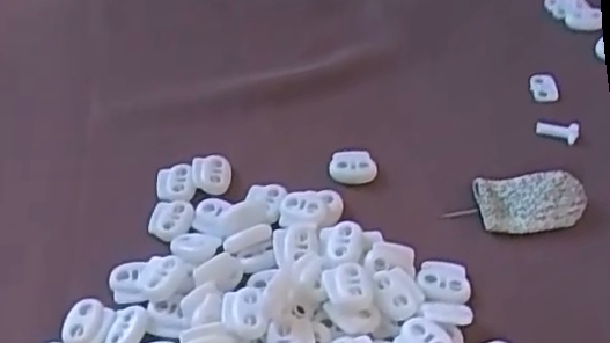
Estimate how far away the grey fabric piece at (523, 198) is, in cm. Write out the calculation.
Endpoints: (478, 208), (587, 196)
True size ≈ 5.0 cm
Size in the image = √((587 − 478)² + (208 − 196)²) = 110 px
Focal length ≈ 730 px
Depth = focal length × true size ÷ size in the image = 730 × 5.0 ÷ 110 = 33.2 cm
